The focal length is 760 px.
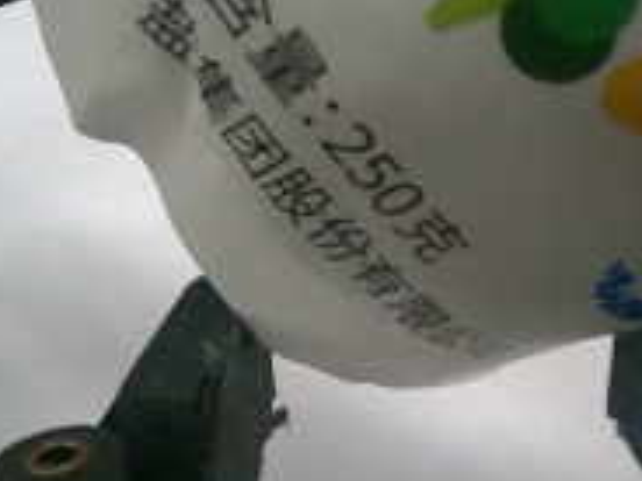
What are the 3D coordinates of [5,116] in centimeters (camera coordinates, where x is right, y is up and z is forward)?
(-11.8, 4.6, 29.8)

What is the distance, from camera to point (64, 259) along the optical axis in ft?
0.726

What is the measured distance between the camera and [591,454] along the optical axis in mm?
143

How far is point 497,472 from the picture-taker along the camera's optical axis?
144mm

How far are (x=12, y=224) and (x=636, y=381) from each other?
20.2 centimetres

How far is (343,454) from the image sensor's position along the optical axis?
0.502ft

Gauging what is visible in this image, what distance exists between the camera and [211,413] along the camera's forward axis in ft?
0.243

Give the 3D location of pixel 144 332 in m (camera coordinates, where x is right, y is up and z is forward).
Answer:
(-0.043, -0.023, 0.192)

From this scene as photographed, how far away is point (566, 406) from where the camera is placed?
0.502ft

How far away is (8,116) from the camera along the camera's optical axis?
0.298 m

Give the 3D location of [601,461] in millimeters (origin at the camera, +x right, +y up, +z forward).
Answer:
(55, -43, 141)

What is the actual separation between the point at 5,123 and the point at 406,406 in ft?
0.678

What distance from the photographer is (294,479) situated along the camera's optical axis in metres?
0.150

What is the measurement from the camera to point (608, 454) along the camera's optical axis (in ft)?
0.466
